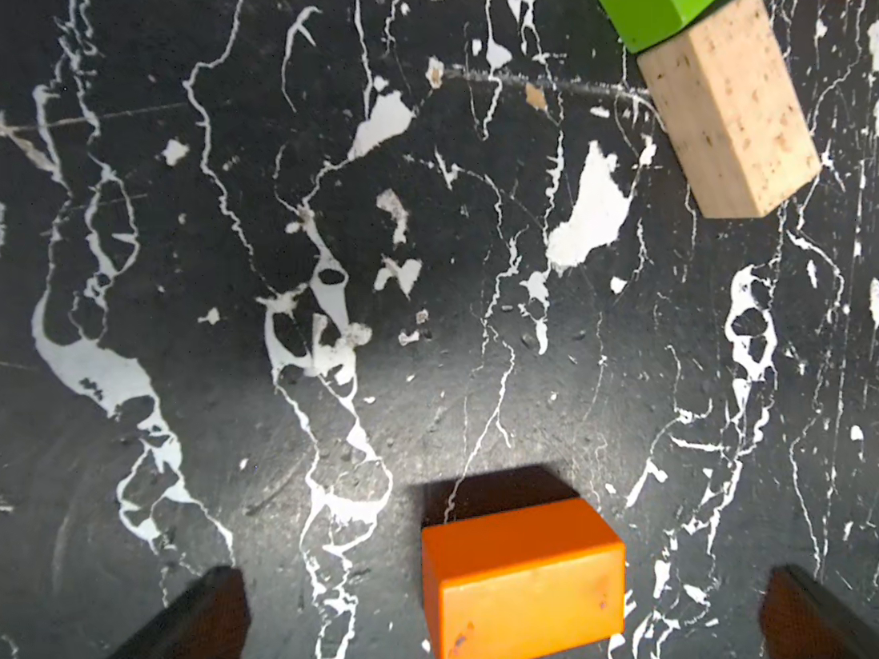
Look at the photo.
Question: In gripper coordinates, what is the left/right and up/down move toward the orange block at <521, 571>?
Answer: In the end effector's frame, pointing the fingers straight at the orange block at <521, 571> calls for a shift of 4 millimeters right and 48 millimeters down.

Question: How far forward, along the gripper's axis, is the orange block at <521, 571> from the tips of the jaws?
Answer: The remaining forward travel before the fingers are even with the orange block at <521, 571> is 41 millimeters.

